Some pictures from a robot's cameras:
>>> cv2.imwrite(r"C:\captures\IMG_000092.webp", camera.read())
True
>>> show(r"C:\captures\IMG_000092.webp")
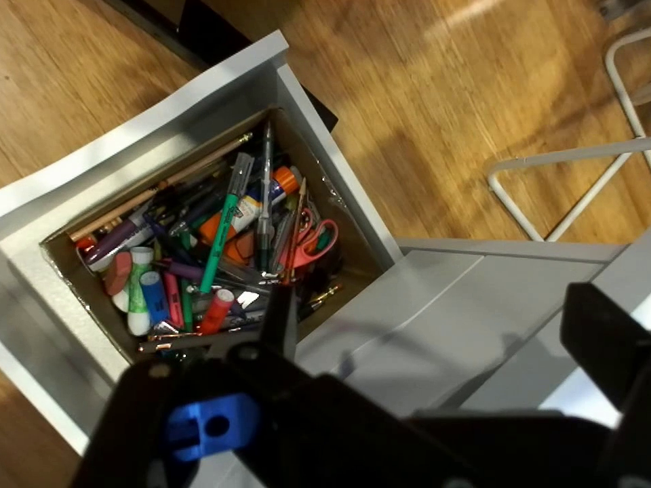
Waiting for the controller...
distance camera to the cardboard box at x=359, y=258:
50.7cm
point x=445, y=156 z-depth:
104.1cm
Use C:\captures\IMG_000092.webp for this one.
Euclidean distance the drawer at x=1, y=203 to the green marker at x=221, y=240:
16.7cm
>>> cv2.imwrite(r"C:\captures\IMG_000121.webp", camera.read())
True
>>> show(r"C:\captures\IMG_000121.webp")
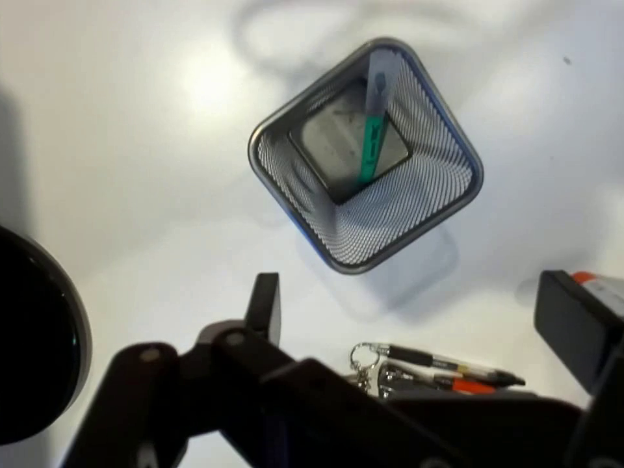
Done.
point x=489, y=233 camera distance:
37.4cm
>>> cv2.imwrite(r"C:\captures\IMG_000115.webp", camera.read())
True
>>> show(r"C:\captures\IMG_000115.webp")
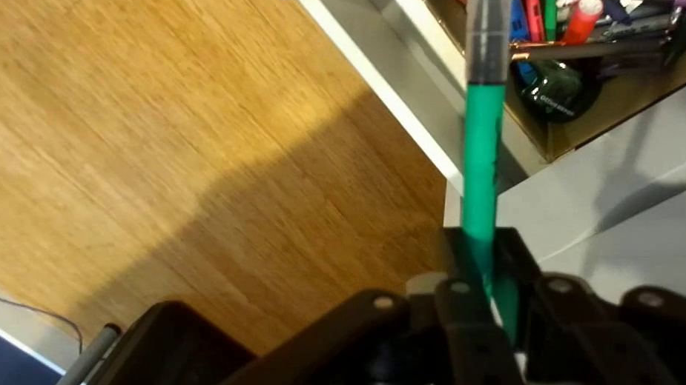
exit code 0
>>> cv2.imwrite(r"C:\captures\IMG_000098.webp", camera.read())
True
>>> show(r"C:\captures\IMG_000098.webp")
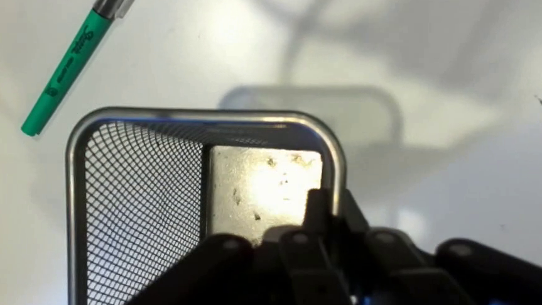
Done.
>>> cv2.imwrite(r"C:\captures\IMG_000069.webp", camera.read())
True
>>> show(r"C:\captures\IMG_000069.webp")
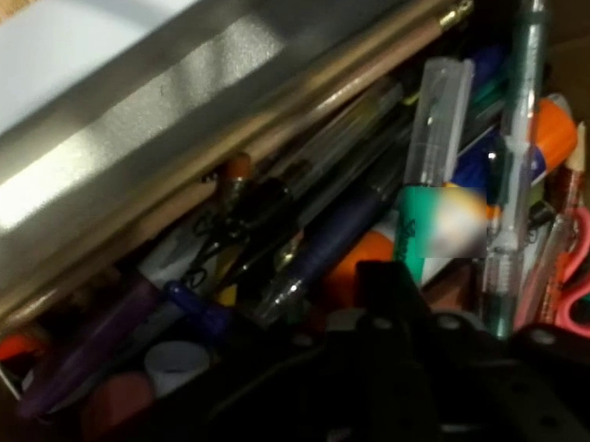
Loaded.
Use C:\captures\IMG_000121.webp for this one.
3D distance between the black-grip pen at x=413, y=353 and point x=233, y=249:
17.3cm
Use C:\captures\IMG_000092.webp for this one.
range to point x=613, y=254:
26.6cm
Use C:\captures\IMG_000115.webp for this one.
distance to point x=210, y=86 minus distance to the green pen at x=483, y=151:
80.8cm
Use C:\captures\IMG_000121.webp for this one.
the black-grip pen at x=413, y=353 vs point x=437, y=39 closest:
point x=437, y=39
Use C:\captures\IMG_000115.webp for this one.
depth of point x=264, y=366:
10.1cm
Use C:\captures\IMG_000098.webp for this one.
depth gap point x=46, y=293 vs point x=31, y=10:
4.8cm
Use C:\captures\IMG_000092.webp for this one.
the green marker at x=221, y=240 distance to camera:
45.1cm
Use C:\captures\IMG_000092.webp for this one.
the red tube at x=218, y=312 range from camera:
45.8cm
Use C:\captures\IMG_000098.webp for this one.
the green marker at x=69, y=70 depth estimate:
27.2cm
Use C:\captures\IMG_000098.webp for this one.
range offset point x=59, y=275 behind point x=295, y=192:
5.2cm
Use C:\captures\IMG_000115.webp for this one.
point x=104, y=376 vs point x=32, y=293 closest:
point x=104, y=376
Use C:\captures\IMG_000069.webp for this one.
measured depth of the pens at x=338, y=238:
17.6cm
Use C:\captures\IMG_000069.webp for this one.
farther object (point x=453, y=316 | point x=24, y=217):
point x=24, y=217
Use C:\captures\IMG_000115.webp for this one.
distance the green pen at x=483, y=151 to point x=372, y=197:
84.5cm
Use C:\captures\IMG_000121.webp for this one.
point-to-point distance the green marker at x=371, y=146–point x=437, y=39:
8.5cm
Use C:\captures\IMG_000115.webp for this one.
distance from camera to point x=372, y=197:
99.8cm
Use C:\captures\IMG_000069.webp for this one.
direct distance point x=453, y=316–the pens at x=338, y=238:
5.4cm
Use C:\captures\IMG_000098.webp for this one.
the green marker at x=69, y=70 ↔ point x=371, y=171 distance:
18.9cm
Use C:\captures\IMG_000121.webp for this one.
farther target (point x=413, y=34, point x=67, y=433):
point x=67, y=433
